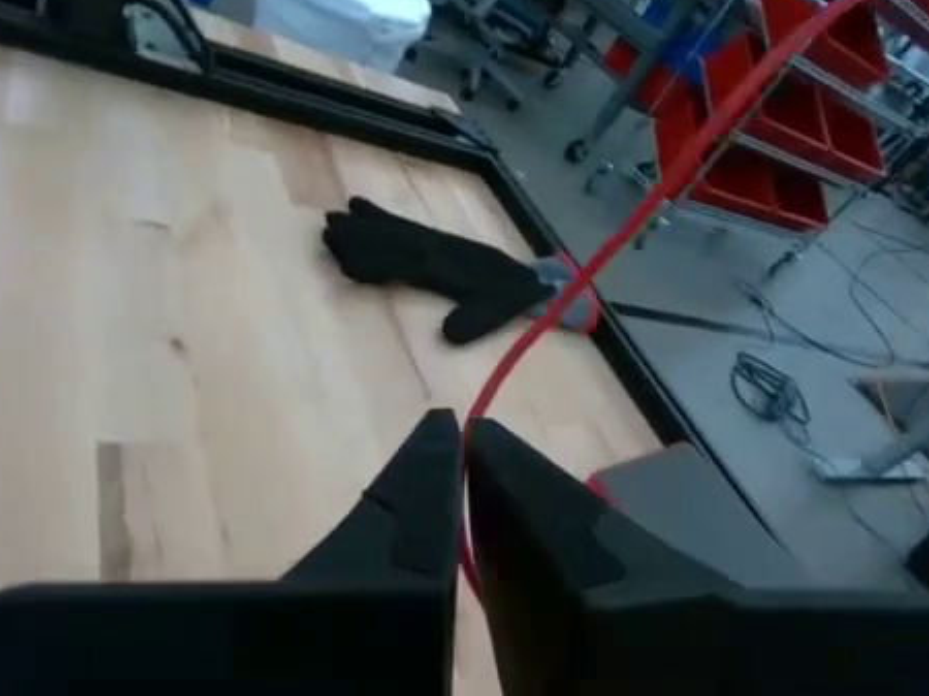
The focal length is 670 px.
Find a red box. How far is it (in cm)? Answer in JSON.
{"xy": [845, 52], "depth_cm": 256.7}
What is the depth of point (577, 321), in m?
0.509
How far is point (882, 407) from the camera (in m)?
2.829
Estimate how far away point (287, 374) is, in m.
0.345
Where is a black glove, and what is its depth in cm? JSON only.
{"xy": [391, 250], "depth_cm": 45.0}
